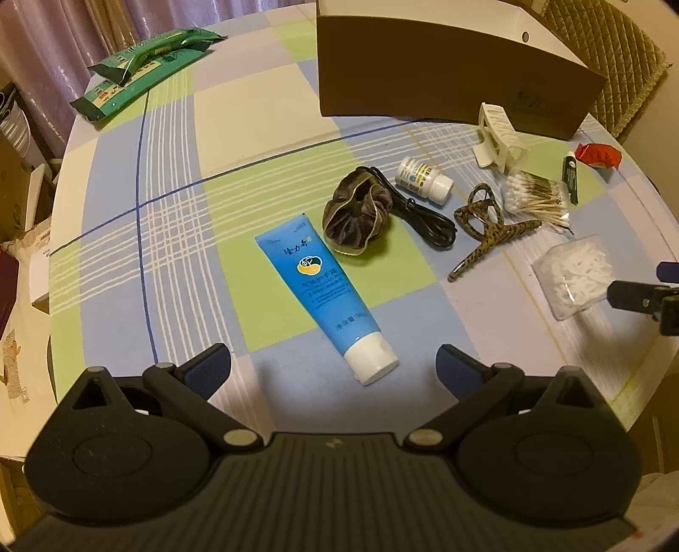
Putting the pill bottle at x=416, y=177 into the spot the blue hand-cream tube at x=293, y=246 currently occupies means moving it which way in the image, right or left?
Left.
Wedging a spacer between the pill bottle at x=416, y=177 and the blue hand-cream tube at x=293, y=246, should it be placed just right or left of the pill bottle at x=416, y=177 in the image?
Left.
